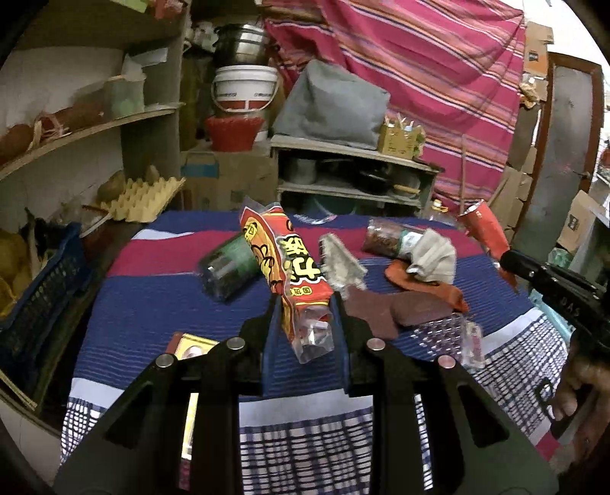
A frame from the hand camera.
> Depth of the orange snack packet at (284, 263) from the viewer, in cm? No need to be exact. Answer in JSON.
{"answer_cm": 14}
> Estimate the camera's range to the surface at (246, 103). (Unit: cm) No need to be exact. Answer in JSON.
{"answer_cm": 88}
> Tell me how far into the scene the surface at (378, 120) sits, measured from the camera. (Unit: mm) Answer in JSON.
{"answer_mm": 882}
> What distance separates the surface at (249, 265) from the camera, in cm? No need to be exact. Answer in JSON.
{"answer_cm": 28}
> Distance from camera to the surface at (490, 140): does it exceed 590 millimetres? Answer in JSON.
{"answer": true}
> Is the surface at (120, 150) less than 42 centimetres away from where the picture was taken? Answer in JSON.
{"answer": false}
